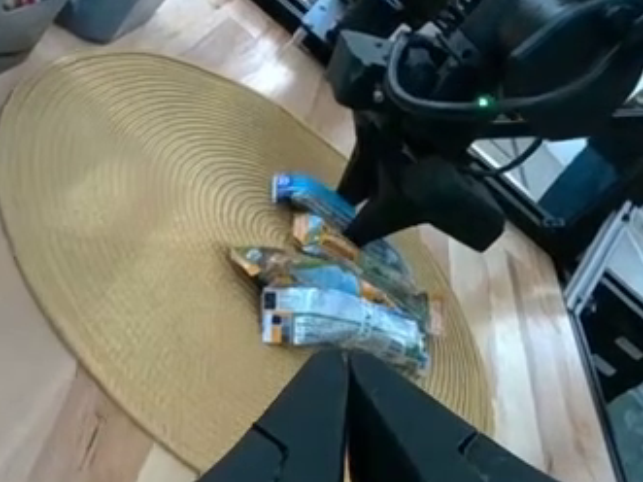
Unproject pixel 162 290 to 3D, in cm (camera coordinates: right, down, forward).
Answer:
(-8.0, 2.5, 31.1)

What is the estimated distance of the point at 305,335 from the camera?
33.9cm

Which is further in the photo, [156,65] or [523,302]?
[523,302]

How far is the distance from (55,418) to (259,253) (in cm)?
16.0

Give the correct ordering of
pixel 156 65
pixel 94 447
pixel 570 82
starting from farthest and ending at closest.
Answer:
pixel 156 65, pixel 570 82, pixel 94 447

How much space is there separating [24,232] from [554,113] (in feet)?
0.88

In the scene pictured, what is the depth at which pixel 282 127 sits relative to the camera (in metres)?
0.54

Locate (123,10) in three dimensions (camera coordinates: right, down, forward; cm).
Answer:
(-13.7, -15.8, 43.5)

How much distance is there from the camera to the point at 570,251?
79.5 centimetres

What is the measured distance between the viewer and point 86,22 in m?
0.42

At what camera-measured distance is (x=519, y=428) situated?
1.510ft

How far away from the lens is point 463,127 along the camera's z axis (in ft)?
1.25

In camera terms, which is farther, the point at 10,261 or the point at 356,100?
the point at 356,100

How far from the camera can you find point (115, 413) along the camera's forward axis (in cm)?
24.6

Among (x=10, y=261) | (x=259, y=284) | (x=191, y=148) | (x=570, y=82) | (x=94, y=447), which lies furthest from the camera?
(x=191, y=148)

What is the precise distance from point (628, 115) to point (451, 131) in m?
0.43

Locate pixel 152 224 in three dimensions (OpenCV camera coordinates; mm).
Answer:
(-92, -9, 341)

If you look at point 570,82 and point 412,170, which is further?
point 412,170

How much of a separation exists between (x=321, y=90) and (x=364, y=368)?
606 mm

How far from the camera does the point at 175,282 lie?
32.0cm

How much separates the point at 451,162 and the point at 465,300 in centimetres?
17.8

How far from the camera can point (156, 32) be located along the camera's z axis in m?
0.51

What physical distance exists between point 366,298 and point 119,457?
19.6cm
